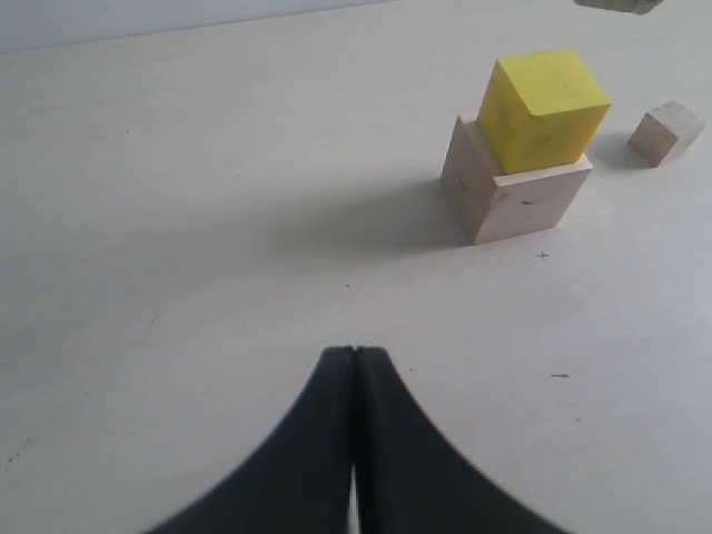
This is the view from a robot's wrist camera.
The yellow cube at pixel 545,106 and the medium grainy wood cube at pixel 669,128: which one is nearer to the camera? The yellow cube.
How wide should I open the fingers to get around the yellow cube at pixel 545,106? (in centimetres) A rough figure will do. 9 centimetres.
